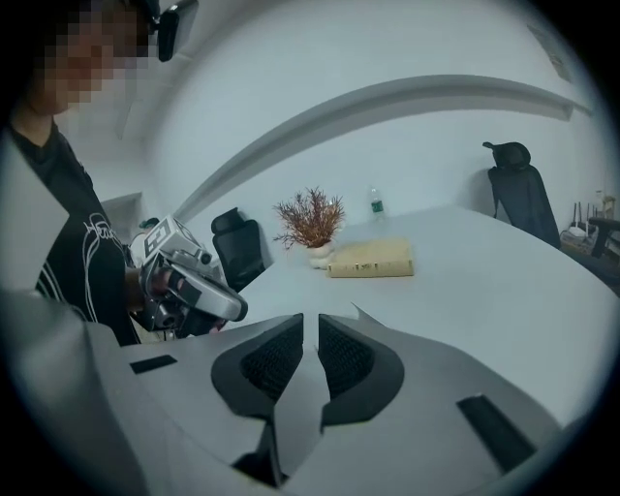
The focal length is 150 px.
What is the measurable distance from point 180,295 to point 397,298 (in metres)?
0.35

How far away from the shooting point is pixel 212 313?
5.13 inches

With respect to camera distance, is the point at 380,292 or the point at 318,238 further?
the point at 318,238

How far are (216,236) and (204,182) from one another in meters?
0.51

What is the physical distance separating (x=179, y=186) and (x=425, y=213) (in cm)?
219.6

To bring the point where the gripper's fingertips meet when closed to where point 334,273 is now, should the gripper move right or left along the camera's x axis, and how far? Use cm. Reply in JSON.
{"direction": "right", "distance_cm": 7.8}

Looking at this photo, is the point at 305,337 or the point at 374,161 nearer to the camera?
the point at 305,337

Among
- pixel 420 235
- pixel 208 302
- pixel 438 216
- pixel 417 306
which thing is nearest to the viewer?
pixel 208 302

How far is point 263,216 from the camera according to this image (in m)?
1.15

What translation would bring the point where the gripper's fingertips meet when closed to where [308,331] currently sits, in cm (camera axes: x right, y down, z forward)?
(0.5, 11.6, 15.2)

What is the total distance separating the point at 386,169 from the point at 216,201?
1.47 meters

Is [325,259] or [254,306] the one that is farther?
[325,259]

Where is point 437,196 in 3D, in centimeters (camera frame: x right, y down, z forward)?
(76.2, -28.8, 68.8)

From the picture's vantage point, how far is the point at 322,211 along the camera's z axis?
424 mm

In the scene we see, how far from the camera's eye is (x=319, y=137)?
2.610ft

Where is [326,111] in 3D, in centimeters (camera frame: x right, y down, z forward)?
(10.1, -77.1, 67.8)

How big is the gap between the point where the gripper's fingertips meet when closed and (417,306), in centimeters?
24.0

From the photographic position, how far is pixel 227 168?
3.303 feet

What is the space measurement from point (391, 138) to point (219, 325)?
3.450ft

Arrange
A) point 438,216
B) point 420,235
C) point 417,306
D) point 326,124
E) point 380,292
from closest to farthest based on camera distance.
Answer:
point 417,306
point 380,292
point 420,235
point 438,216
point 326,124

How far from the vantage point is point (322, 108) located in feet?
2.10

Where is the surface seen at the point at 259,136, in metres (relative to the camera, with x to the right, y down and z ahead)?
(-0.316, -0.678, 0.769)

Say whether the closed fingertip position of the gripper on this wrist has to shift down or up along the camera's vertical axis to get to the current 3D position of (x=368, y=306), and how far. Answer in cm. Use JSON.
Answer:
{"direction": "down", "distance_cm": 7.2}

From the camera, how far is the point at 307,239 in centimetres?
47.2

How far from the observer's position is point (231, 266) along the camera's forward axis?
1.20m

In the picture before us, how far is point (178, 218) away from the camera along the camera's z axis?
168.2 cm

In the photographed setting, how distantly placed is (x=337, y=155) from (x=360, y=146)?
0.487 ft
